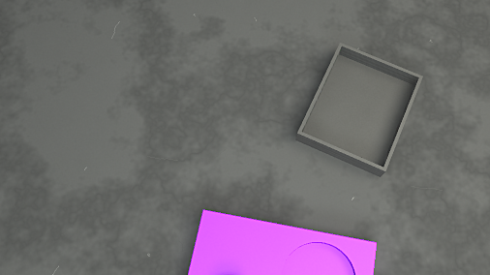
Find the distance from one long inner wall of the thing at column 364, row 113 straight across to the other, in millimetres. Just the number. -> 60
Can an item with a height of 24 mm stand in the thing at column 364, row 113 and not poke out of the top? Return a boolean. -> false
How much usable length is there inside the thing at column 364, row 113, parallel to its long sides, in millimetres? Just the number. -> 74
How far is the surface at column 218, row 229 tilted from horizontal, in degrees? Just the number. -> 0
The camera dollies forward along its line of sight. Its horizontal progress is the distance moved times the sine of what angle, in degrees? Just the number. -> 21
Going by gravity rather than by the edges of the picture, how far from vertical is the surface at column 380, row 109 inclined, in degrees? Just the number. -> 90
